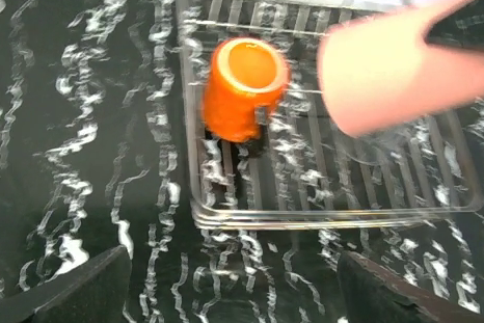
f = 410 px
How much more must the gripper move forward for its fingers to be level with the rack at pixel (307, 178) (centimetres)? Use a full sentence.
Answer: Projected onto the approach axis, the distance from the fingertips to the rack at pixel (307, 178) comes to 29.1cm.
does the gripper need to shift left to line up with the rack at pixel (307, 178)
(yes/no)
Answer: No.
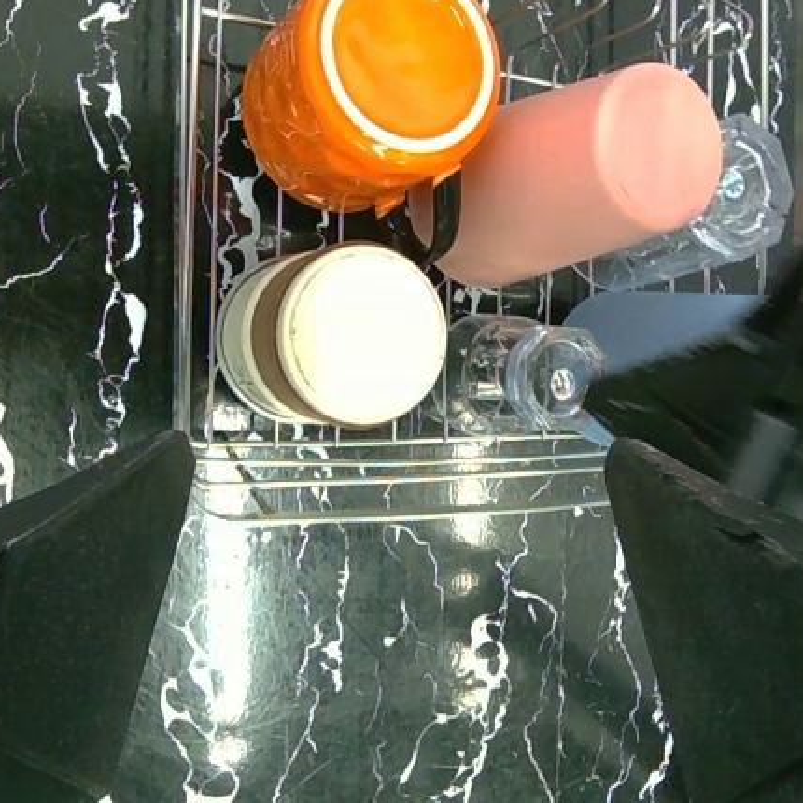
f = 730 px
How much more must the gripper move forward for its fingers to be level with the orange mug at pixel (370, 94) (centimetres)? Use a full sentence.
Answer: Projected onto the approach axis, the distance from the fingertips to the orange mug at pixel (370, 94) comes to 16.0cm.
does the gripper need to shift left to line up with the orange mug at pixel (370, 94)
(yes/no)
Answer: Yes.
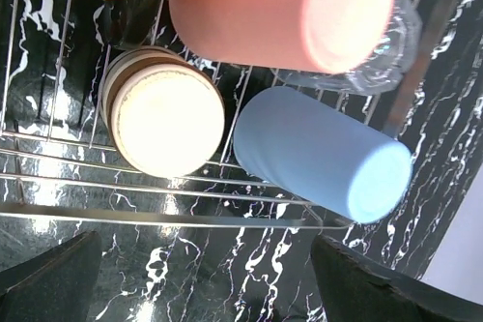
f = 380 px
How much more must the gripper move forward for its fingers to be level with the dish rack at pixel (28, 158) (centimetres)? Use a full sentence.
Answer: Projected onto the approach axis, the distance from the fingertips to the dish rack at pixel (28, 158) comes to 12.7cm.
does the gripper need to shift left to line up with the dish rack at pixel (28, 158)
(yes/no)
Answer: Yes.
